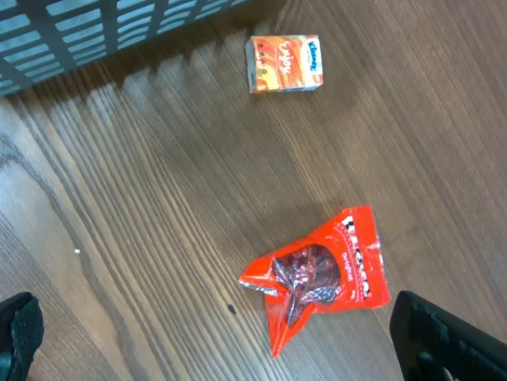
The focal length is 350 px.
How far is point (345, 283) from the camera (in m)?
0.35
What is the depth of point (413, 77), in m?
0.41
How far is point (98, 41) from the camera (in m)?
0.25
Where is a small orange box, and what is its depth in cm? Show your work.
Pixel: (284, 56)
Edge pixels: (247, 65), (322, 61)
Size in pixels = sqrt((322 - 247)^2 + (65 - 61)^2) = 75 px
True size: about 7.7 cm
Depth = focal length * true size / size in pixels = 350 * 7.7 / 75 = 35.9 cm
